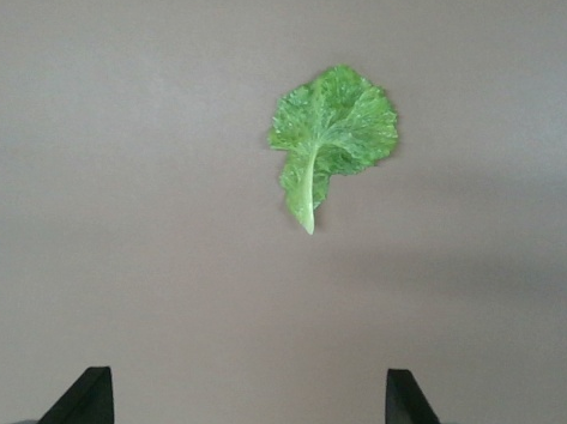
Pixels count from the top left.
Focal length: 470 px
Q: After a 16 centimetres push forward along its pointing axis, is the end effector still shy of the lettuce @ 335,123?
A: Yes.
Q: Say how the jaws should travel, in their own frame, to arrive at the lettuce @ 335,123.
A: Right by 6.8 centimetres, then up by 13.3 centimetres, then forward by 32.8 centimetres.
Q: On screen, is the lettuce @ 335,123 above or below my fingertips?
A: Above.
